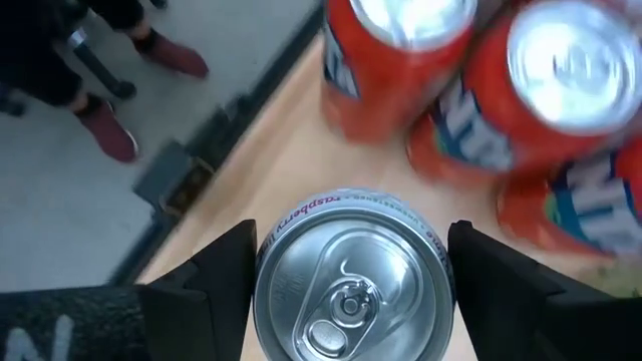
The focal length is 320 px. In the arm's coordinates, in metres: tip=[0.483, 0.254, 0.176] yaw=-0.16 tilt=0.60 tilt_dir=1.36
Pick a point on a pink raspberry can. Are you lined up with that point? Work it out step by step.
Pink raspberry can: at (350, 291)
Spot straight below the gripper: (357, 236)
Error right in the picture ≈ -0.004 m
Error up in the picture ≈ -0.017 m
Picture right, in the arm's axes = (cos(yaw), sin(yaw)) = (cos(-0.16), sin(-0.16)) = (0.987, -0.159)
Picture up, in the arm's axes = (-sin(yaw), cos(yaw)) = (0.159, 0.987)
Move = error right * picture right + error up * picture up = -0.004 * (0.987, -0.159) + (-0.017) * (0.159, 0.987) = (-0.007, -0.016) m
Goal = tip + move = (0.483, 0.254) + (-0.007, -0.016) = (0.476, 0.238) m
Distance to move = sqrt((-0.007)^2 + (-0.016)^2) = 0.017 m
Lined up (within 0.02 m)? 0.017 < 0.02, so yes
